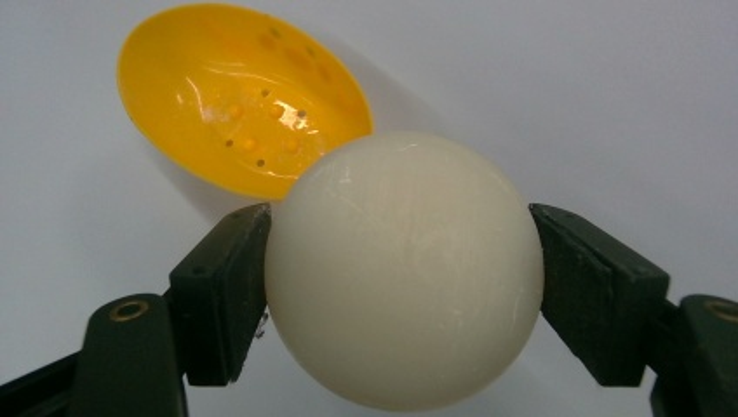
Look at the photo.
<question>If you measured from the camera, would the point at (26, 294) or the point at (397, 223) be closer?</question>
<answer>the point at (397, 223)</answer>
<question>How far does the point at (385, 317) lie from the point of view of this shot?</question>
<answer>approx. 7.8 cm</answer>
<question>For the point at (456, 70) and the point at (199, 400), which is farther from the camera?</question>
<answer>the point at (456, 70)</answer>
